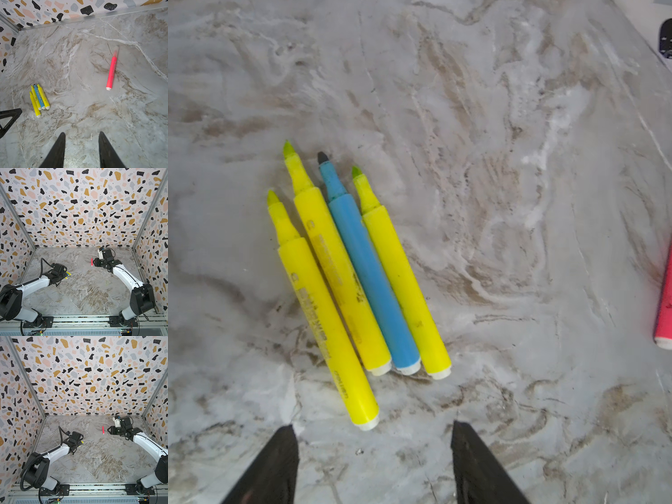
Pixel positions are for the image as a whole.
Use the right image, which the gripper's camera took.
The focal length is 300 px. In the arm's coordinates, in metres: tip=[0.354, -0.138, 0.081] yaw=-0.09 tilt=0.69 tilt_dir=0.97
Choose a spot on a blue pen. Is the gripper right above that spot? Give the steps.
Blue pen: at (372, 277)
Where the gripper would land: (323, 391)
Error right in the picture ≈ 0.022 m
Error up in the picture ≈ 0.056 m
Picture right, in the arm's axes = (cos(yaw), sin(yaw)) = (cos(-0.09), sin(-0.09)) = (0.996, -0.090)
Picture up, in the arm's axes = (-sin(yaw), cos(yaw)) = (0.090, 0.996)
Move = error right · picture right + error up · picture up = 0.022 · (0.996, -0.090) + 0.056 · (0.090, 0.996) = (0.027, 0.054) m
Target = tip + move = (0.354, -0.138) + (0.027, 0.054) = (0.381, -0.084) m
Length of the move = √(0.027² + 0.054²) = 0.060 m
Lined up (within 0.02 m)? 0.060 ≥ 0.02, so no
